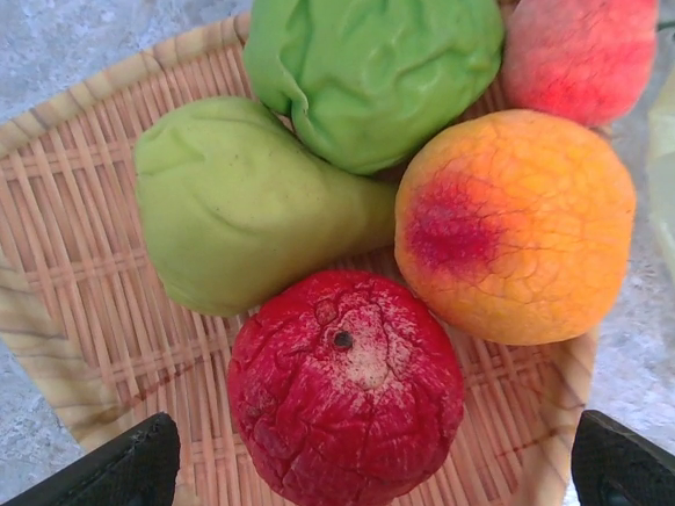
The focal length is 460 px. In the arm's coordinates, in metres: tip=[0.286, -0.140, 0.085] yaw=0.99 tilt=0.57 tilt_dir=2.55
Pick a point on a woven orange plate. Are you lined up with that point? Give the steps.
Woven orange plate: at (81, 291)
Going straight down, the gripper lands at: (375, 432)
Offset right in the picture: about -0.102 m
Offset up in the picture: about 0.035 m
Picture right, in the arm's axes = (cos(yaw), sin(yaw)) = (cos(0.99), sin(0.99)) = (0.549, 0.836)
Picture up, in the arm's axes = (-sin(yaw), cos(yaw)) = (-0.836, 0.549)
Move = offset right * picture right + offset up * picture up = -0.102 * (0.549, 0.836) + 0.035 * (-0.836, 0.549) = (-0.085, -0.066) m
Goal = tip + move = (0.286, -0.140) + (-0.085, -0.066) = (0.201, -0.206) m
Distance to move = sqrt((-0.085)^2 + (-0.066)^2) = 0.108 m
Lined up (within 0.02 m)? 0.108 >= 0.02, so no
